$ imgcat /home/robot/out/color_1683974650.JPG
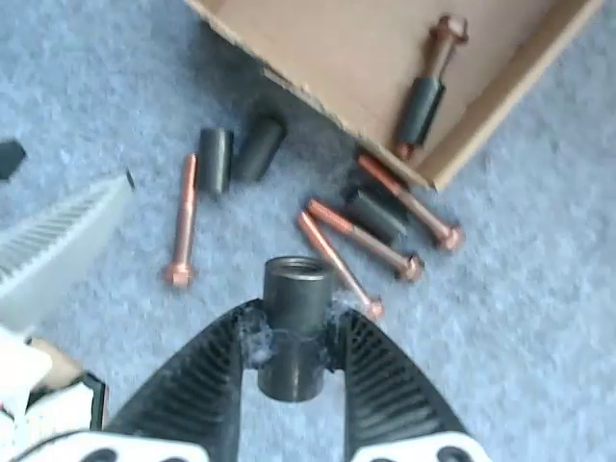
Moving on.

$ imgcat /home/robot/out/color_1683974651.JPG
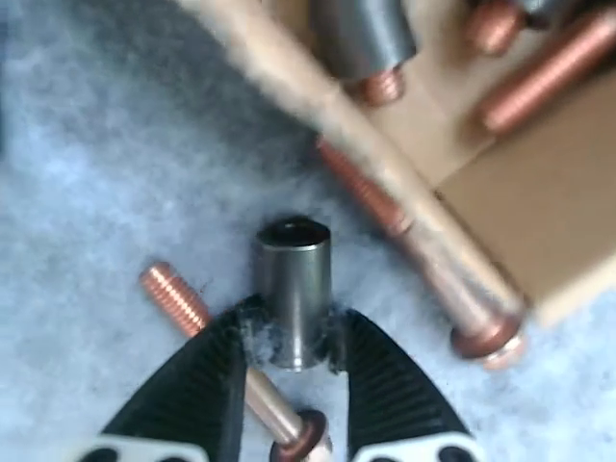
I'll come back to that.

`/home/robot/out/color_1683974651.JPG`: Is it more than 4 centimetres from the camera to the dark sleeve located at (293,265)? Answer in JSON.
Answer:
{"estimate": true}
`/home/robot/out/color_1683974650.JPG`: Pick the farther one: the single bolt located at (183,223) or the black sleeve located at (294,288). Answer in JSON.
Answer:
{"estimate": "single bolt"}
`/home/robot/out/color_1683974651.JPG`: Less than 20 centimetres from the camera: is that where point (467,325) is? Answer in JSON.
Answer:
{"estimate": true}
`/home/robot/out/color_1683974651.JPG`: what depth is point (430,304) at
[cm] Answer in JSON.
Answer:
{"estimate_cm": 11.7}
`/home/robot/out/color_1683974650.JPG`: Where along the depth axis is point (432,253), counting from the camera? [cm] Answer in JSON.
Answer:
{"estimate_cm": 25.0}
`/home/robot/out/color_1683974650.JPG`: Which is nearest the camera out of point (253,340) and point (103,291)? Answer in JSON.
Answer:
{"estimate": "point (253,340)"}
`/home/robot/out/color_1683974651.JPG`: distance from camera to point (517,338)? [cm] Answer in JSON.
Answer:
{"estimate_cm": 11.4}
